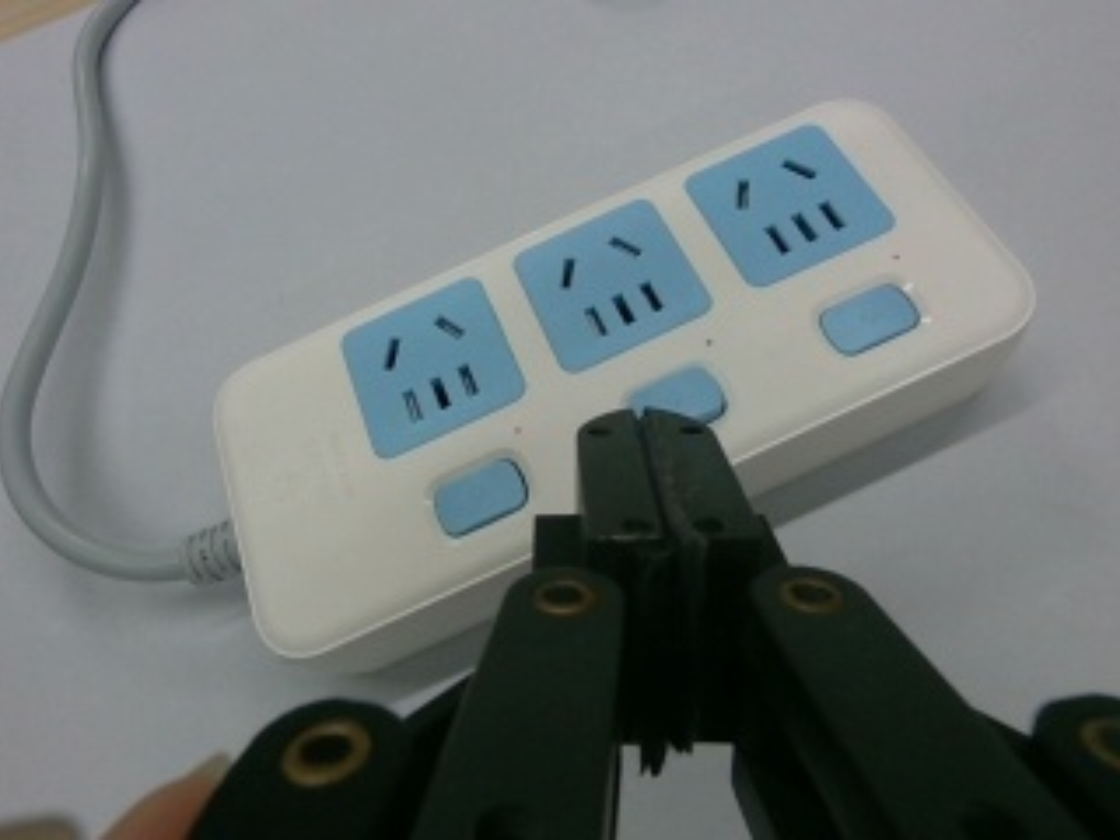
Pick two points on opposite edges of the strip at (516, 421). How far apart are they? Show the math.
Actual size ~ 16.7 cm
Edges: (233, 551), (971, 213)
Apparent size = sqrt((971 - 233)**2 + (551 - 213)**2) = 812 px
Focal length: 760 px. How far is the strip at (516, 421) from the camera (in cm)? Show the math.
Depth = focal length * actual size / apparent size = 760 * 16.7 / 812 = 15.6 cm
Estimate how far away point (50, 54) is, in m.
0.288
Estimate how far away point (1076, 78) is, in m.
0.202
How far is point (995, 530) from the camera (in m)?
0.158
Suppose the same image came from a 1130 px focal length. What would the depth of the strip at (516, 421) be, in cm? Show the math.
Depth = focal length * actual size / apparent size = 1130 * 16.7 / 812 = 23.2 cm
